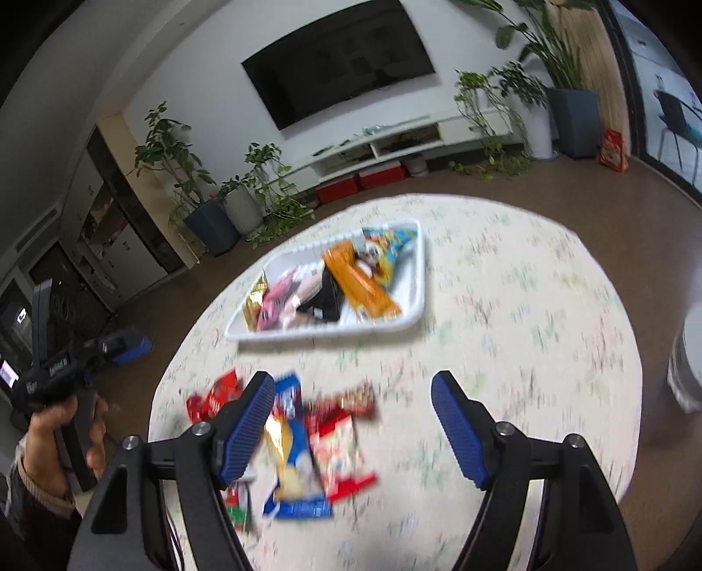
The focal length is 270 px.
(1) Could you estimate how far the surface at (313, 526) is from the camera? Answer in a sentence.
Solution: From the lens, the surface at (313, 526) is about 148 mm away.
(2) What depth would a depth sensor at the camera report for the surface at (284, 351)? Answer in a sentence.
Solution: The z-distance from the camera to the surface at (284, 351) is 302 mm.
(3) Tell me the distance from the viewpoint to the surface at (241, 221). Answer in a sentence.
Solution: The estimated depth of the surface at (241, 221) from the camera is 2065 mm.
